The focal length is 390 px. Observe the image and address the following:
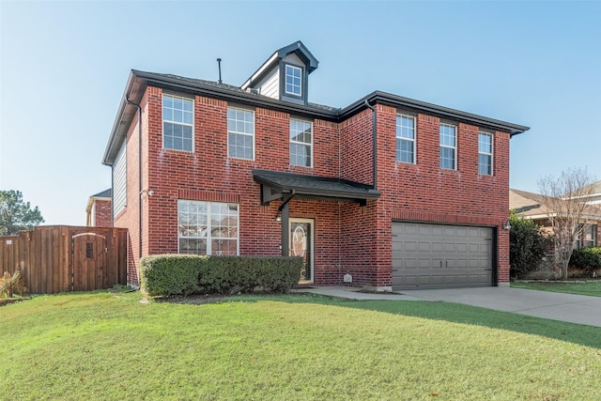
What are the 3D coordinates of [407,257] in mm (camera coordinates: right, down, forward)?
(3312, 1780, 12250)

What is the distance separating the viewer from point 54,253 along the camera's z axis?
36.4 ft

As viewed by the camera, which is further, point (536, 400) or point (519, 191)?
point (519, 191)

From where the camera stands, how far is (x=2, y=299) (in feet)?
32.0

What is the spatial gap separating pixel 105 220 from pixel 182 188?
1177cm

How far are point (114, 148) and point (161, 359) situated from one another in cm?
1323

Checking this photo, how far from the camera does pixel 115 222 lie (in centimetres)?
1634

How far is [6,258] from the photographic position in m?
11.1

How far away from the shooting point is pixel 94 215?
20.6 meters

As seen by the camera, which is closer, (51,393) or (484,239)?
(51,393)

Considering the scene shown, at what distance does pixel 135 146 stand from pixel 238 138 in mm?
3135

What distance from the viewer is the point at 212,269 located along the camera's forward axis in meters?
8.89

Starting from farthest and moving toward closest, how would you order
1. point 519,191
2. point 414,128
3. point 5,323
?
point 519,191, point 414,128, point 5,323

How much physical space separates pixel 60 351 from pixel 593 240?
2435 cm

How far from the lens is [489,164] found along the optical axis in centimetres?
1415

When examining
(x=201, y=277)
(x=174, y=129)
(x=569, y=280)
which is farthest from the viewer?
(x=569, y=280)

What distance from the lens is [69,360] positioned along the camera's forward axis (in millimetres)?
4391

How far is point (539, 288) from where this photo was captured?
13242mm

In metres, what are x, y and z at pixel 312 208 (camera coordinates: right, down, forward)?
(0.37, 0.27, 12.48)

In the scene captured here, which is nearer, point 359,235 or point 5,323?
point 5,323

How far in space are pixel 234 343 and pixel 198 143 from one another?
712 cm

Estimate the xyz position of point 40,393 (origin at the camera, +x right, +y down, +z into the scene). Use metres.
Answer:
(-2.43, 1.80, 3.69)

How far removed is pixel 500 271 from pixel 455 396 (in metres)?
11.6
